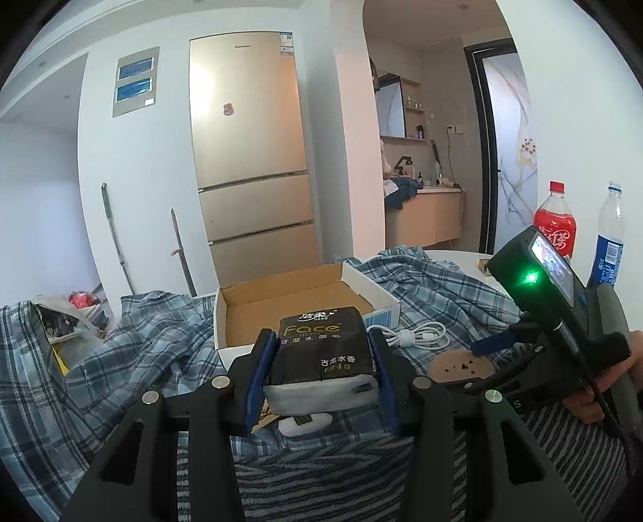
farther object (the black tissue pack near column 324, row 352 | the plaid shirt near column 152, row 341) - the plaid shirt
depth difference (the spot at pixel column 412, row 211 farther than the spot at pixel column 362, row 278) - 109.9cm
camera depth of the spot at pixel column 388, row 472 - 12.9cm
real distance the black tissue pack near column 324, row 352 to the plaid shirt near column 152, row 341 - 32.2cm
